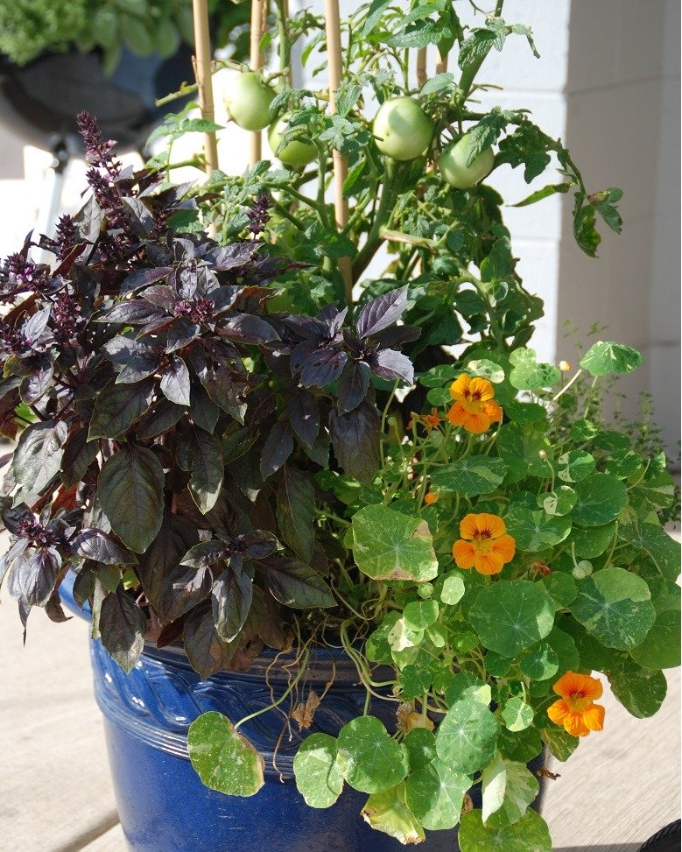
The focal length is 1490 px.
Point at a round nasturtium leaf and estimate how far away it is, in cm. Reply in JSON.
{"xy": [615, 608], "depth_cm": 113.1}
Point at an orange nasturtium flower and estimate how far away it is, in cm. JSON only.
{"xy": [483, 544], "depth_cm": 113.7}
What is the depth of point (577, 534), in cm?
118.0
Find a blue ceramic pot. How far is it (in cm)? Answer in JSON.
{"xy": [200, 809], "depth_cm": 122.7}
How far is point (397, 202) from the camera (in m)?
1.363
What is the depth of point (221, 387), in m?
1.083
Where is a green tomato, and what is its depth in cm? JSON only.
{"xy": [402, 129], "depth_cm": 122.7}
